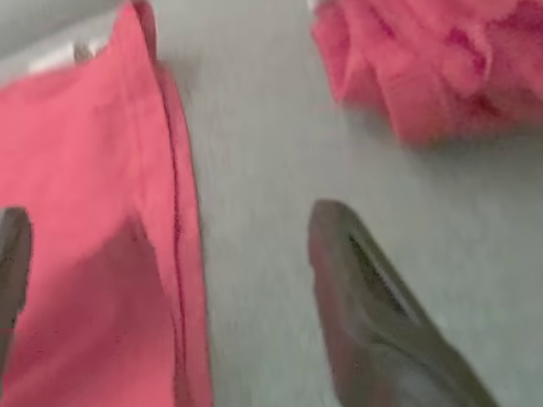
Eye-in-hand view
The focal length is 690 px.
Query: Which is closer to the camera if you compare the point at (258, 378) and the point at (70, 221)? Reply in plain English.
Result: Between the point at (258, 378) and the point at (70, 221), the one more in the foreground is the point at (258, 378).
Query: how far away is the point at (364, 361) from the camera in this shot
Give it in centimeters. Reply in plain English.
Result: Seen from the camera, the point at (364, 361) lies at a depth of 8.6 cm.
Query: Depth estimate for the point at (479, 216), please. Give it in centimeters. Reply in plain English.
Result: Measured from the camera, the point at (479, 216) is 20.9 cm away.
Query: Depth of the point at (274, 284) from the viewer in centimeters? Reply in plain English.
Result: In camera coordinates, the point at (274, 284) has a depth of 21.0 cm.
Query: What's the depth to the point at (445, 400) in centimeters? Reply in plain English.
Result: From the look of it, the point at (445, 400) is 7.7 cm from the camera.
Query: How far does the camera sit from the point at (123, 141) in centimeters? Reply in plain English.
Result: The distance from the camera to the point at (123, 141) is 27.2 cm.
